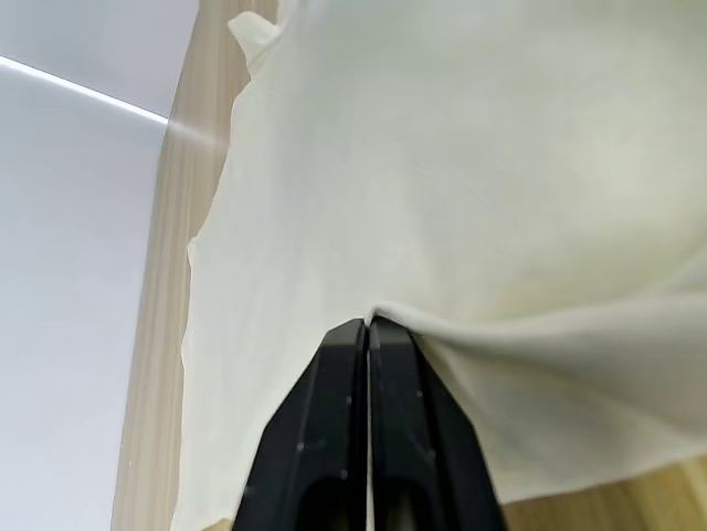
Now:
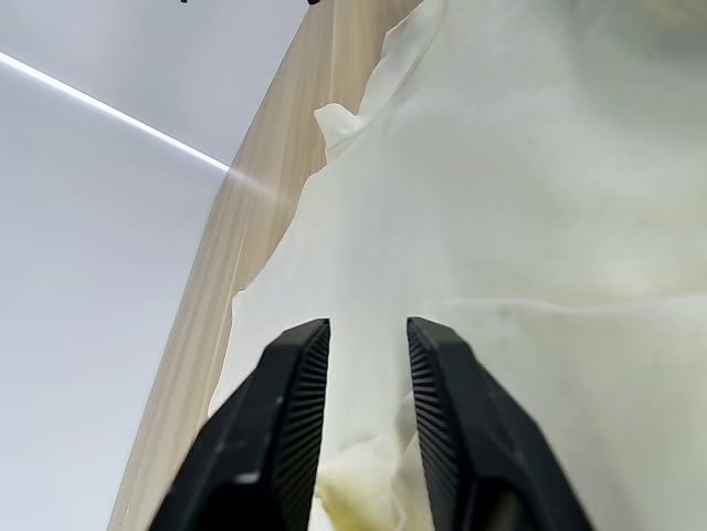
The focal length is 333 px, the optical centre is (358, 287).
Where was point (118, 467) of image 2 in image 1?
[113, 428]
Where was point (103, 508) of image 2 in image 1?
[105, 465]
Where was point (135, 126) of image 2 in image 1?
[59, 86]
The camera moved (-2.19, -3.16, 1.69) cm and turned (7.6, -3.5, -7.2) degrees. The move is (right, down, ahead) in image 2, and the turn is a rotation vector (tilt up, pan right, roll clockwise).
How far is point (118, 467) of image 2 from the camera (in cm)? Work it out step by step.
Same point in image 1: (113, 428)
Lens distortion: small
With the camera's turn undone = (113, 428) rotated by (-7.6, 3.5, 7.2) degrees = (111, 443)
Disparity in y = 443 − 467 = -24 px
Pixels from centre = 443 − 287 = 156 px
Depth = (focal length × move down − pixels from centre × move ahead) ÷ disparity = (333 × (-3.16) − 156 × 1.69) ÷ (-24) = (-1052.28 − 263.64) ÷ (-24) = -1315.92 ÷ (-24) = 54.8 cm
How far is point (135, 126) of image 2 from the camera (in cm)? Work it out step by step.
Same point in image 1: (59, 86)
Lens distortion: small
With the camera's turn undone = (59, 86) rotated by (-7.6, 3.5, 7.2) degrees = (134, 120)
Disparity in y = 120 − 126 = -6 px, too small to triangulate
Depth by eye ≈ 85.2 cm
